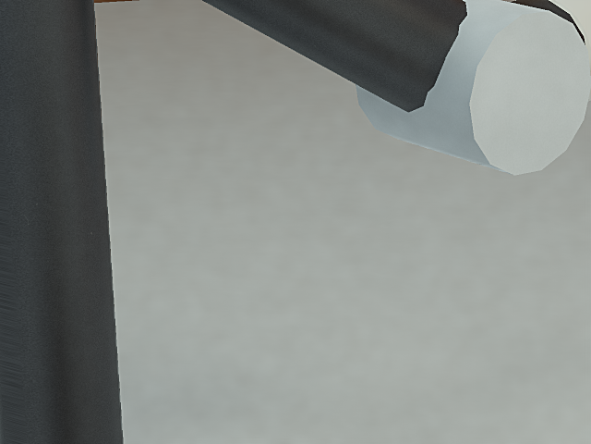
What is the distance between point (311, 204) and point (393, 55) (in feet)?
3.959

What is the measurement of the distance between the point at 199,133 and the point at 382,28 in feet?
5.023

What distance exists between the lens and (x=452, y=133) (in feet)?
3.663

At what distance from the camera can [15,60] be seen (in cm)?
103.9

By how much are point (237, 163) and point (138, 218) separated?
269mm

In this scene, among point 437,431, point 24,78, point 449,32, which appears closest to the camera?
point 24,78

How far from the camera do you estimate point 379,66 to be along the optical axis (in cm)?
110.7

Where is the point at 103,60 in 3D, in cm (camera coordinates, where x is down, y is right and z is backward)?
(-23.1, -27.4, -303.8)

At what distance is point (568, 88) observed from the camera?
1.137 meters

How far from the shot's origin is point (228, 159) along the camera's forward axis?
2494mm

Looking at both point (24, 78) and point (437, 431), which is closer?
point (24, 78)

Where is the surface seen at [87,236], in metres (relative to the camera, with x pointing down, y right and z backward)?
(0.007, -0.106, -1.079)

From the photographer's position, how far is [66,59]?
104.6 centimetres

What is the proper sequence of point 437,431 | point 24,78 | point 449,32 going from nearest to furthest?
point 24,78 → point 449,32 → point 437,431

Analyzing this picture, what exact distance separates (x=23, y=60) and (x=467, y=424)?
0.736 metres

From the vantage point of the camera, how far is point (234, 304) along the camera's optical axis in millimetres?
1961

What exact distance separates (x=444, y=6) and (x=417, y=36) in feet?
0.085

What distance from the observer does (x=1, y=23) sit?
1.034m

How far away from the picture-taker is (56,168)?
1.059 m

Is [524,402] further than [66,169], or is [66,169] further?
[524,402]

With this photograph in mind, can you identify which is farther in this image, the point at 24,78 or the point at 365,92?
the point at 365,92

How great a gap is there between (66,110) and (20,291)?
0.320 feet

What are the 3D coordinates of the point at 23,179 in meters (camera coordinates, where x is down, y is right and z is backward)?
(-0.021, -0.136, -1.058)
